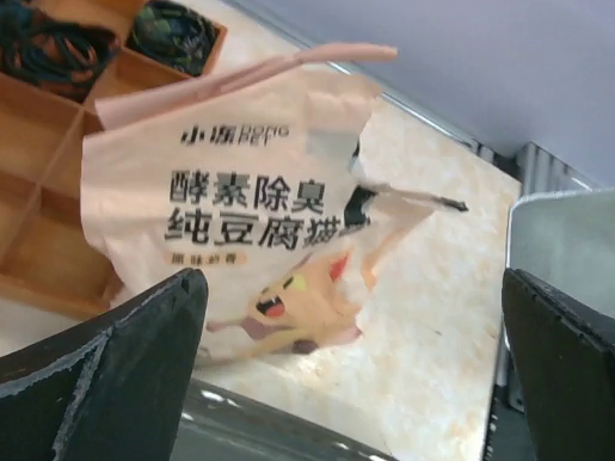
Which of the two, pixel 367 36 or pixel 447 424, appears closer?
pixel 447 424

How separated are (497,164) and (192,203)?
575mm

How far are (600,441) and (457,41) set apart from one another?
68.7 centimetres

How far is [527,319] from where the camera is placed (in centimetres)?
12.5

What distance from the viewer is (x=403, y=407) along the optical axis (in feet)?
1.802

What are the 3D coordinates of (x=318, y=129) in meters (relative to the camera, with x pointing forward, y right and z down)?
(0.340, 0.008, -0.067)

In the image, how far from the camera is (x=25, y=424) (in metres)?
0.073

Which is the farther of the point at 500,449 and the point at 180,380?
the point at 500,449

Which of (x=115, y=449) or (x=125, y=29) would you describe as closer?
(x=115, y=449)

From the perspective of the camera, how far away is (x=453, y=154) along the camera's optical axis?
2.359 ft

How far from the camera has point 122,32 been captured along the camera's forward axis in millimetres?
585

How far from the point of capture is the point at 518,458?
22.55 inches

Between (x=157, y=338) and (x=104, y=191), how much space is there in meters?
0.223

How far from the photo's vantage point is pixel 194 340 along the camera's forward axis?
14.3 cm

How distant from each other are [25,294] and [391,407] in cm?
35.9

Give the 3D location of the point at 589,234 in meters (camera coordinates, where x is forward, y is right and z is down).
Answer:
(0.230, 0.132, 0.002)

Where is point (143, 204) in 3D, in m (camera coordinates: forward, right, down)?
(0.328, -0.100, -0.016)

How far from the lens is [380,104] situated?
0.702m

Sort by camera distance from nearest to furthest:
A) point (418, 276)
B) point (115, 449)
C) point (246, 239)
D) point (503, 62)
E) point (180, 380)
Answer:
point (115, 449) → point (180, 380) → point (246, 239) → point (418, 276) → point (503, 62)

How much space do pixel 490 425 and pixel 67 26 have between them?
1.978ft

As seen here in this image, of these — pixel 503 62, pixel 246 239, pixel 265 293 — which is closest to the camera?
pixel 246 239

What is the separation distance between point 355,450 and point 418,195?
0.216 meters

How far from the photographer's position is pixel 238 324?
41.3cm
